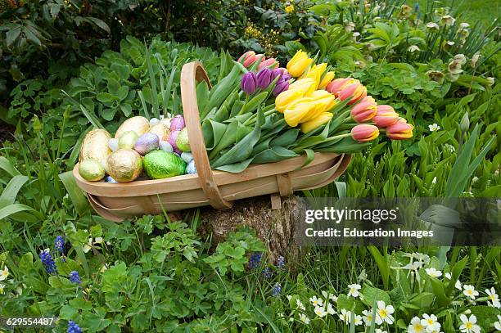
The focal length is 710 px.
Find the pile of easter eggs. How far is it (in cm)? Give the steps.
Location: (137, 151)
Edge pixels: (79, 159), (189, 144)
Size in pixels = √((189 − 79)² + (159 − 144)²) = 111 px
Real size ≈ 20.3 cm
Distance from the camera = focal length × real size / size in pixels = 710 × 20.3 / 111 = 129.8 cm
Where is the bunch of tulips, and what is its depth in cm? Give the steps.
Location: (289, 113)
Edge pixels: (200, 113), (412, 126)
Size in pixels = √((412 − 200)² + (126 − 113)²) = 212 px
Real size ≈ 39.0 cm
Distance from the camera = focal length × real size / size in pixels = 710 × 39.0 / 212 = 130.6 cm
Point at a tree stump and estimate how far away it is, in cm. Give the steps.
Location: (259, 222)
Edge pixels: (200, 217), (301, 222)
Size in pixels = √((301 − 200)² + (222 − 217)²) = 101 px
Real size ≈ 19.3 cm
Distance from the camera = focal length × real size / size in pixels = 710 × 19.3 / 101 = 135.7 cm
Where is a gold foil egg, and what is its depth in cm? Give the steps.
Location: (124, 165)
Edge pixels: (106, 168), (142, 162)
Size in pixels = √((142 − 106)² + (168 − 162)²) = 36 px
Real size ≈ 6.2 cm
Distance from the camera = focal length × real size / size in pixels = 710 × 6.2 / 36 = 122.3 cm
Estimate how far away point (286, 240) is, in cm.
139.7
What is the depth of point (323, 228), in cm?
143.9
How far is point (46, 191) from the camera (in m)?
1.48
